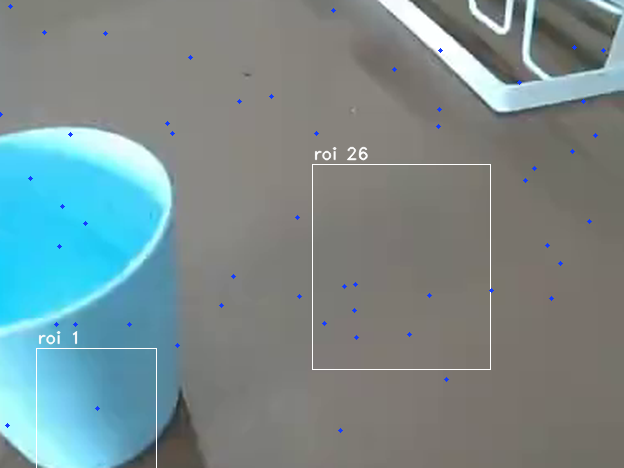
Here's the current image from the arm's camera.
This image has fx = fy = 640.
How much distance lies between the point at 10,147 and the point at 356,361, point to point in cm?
about 13.0 cm
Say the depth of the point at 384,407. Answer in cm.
about 20.7 cm
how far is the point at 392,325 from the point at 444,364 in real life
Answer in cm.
about 2.3 cm
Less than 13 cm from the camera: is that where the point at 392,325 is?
no
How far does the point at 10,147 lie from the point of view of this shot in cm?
about 17.5 cm
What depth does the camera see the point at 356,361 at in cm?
about 22.0 cm
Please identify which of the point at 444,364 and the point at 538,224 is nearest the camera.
the point at 444,364
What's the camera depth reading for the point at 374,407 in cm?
about 20.6 cm
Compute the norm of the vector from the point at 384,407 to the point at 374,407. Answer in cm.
about 0.3 cm
